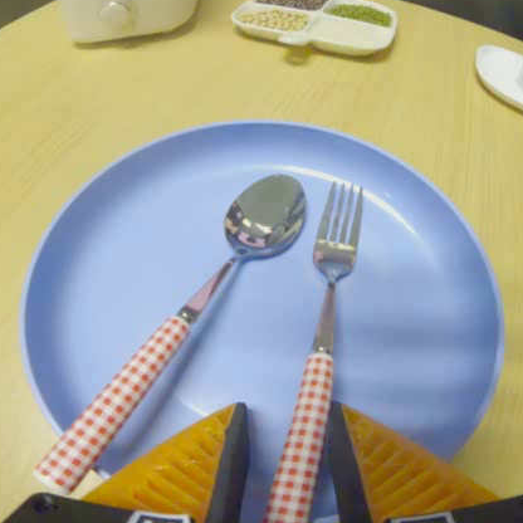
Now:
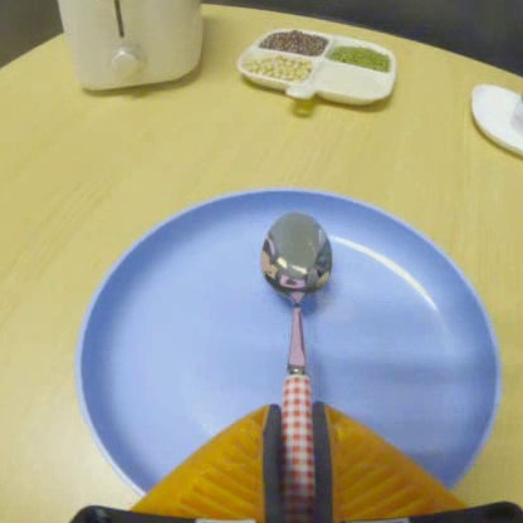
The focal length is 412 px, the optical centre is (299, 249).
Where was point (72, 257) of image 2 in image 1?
[41, 198]
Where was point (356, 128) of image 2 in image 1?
[352, 77]
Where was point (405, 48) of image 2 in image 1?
[408, 9]
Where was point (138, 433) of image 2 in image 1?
[83, 382]
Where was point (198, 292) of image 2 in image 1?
[164, 229]
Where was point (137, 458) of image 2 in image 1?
[72, 408]
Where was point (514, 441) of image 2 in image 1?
[517, 417]
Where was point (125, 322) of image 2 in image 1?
[82, 259]
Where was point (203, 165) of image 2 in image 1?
[186, 108]
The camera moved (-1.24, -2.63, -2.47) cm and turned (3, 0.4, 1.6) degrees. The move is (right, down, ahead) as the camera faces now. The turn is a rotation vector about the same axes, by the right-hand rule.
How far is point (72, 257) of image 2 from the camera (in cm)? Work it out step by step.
Same point in image 1: (41, 198)
Lens distortion: too large to triangulate
Depth by eye ≈ 24.4 cm
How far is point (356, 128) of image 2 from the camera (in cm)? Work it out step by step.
Same point in image 1: (352, 77)
Lens distortion: too large to triangulate
Depth by eye ≈ 34.8 cm
